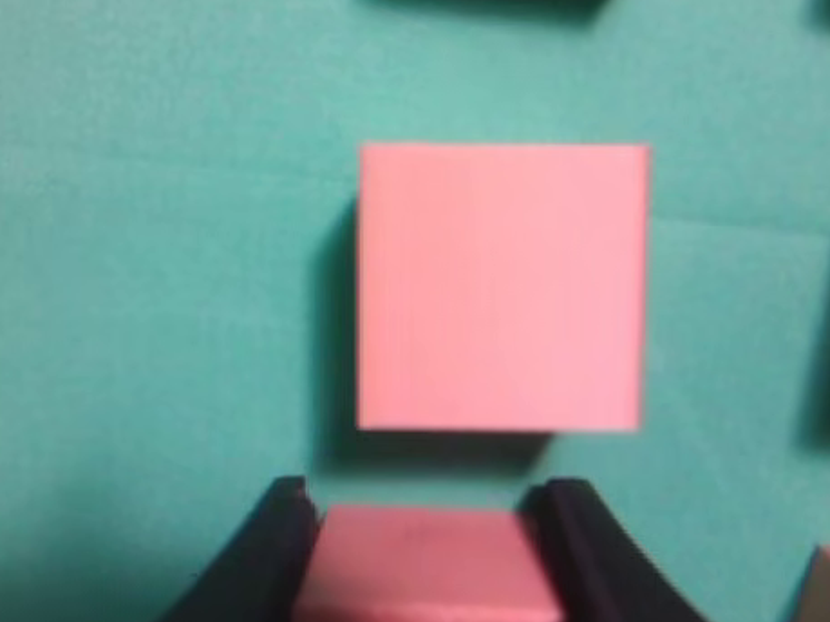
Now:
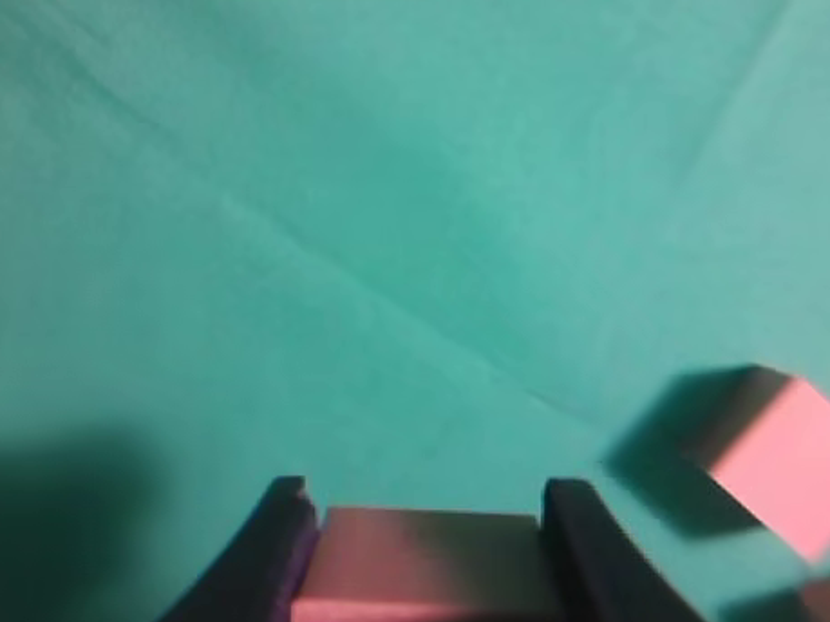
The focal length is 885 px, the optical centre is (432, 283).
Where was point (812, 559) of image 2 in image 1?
out of view
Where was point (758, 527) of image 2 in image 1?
out of view
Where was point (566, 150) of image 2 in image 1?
out of view
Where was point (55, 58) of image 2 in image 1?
out of view
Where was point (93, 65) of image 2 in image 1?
out of view
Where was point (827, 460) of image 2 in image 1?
out of view
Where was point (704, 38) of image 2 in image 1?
out of view
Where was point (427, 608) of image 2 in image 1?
moved
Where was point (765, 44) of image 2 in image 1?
out of view
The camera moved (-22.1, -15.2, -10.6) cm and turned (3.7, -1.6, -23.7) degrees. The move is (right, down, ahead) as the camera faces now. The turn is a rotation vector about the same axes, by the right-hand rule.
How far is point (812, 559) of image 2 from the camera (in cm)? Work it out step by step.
Match in image 1: out of view, so can't triangulate
Estimated depth ≈ 20.3 cm
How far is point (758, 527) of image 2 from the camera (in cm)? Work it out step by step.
Match in image 1: out of view, so can't triangulate
Estimated depth ≈ 23.0 cm
